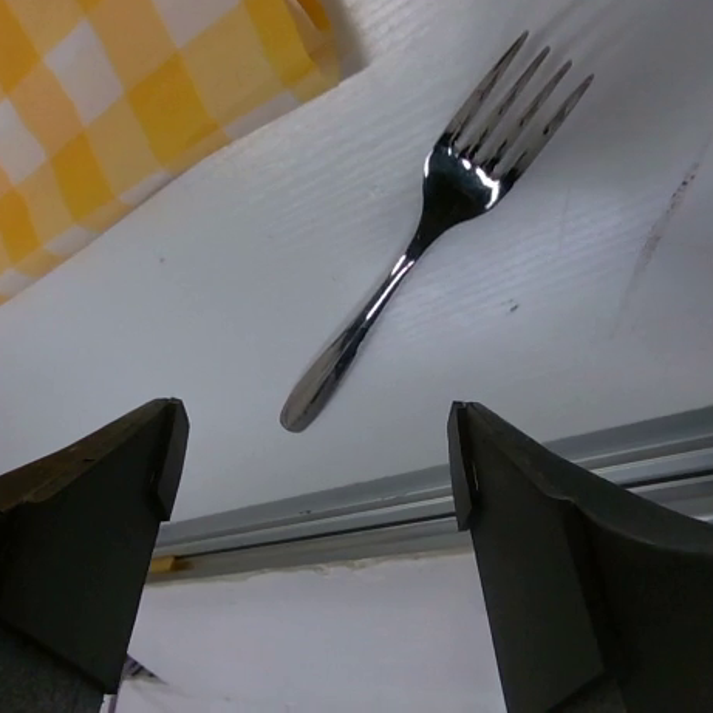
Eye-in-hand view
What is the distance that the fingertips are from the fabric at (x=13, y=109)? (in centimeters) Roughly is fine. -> 17 centimeters
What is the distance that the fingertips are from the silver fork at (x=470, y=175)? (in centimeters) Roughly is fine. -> 9 centimeters
